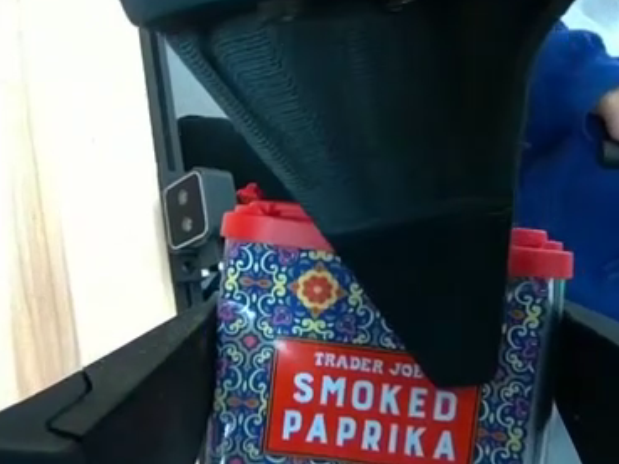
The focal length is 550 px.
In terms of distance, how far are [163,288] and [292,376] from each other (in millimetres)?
282

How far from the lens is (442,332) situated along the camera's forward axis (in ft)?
0.29

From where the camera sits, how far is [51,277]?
12.63 inches

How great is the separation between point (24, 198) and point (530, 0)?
0.33m

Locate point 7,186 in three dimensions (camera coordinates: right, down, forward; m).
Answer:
(-0.175, -0.026, 0.320)

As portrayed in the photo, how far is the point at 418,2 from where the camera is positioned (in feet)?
0.21

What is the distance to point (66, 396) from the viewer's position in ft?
0.22

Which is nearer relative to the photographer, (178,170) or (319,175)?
(319,175)

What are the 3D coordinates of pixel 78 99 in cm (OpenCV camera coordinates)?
(-15.3, -8.8, 36.4)

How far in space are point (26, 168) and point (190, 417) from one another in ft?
0.95

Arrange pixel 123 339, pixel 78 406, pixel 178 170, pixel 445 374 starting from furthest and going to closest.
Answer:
1. pixel 178 170
2. pixel 123 339
3. pixel 445 374
4. pixel 78 406

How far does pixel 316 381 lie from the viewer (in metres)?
0.10

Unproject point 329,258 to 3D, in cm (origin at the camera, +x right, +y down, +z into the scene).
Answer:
(0.4, 0.5, 9.6)

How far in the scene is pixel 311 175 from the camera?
78 mm

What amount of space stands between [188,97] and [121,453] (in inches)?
15.16

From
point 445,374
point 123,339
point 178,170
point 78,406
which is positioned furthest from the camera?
point 178,170

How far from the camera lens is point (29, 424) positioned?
0.202 ft

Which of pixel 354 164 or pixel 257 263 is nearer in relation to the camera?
pixel 354 164

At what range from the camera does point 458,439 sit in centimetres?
9.5

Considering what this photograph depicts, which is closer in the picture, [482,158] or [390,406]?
[482,158]

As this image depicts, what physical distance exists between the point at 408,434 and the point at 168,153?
1.104 feet

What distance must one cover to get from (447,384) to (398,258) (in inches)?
1.08

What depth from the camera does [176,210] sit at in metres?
0.36
